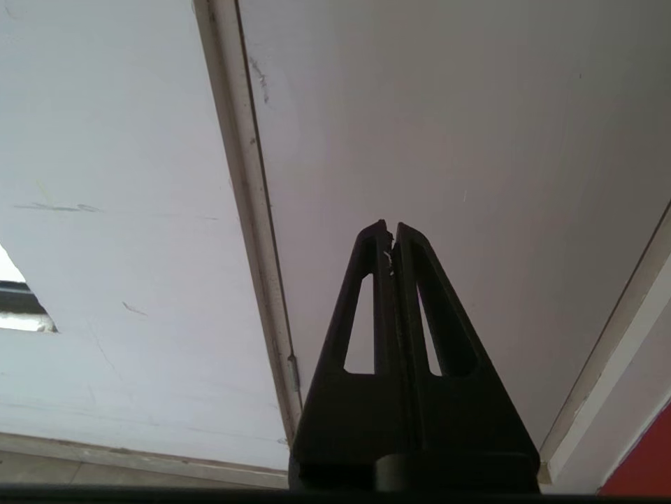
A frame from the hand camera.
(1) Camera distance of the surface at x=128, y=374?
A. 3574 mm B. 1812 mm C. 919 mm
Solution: C. 919 mm
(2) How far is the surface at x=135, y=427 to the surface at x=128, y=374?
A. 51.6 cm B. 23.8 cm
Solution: B. 23.8 cm
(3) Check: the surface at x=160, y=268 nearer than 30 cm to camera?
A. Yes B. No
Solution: B. No
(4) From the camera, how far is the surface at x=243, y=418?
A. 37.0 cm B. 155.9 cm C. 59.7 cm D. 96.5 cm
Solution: D. 96.5 cm
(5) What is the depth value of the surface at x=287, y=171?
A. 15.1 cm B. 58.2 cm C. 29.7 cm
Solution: B. 58.2 cm
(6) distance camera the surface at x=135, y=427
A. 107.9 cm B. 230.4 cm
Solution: A. 107.9 cm
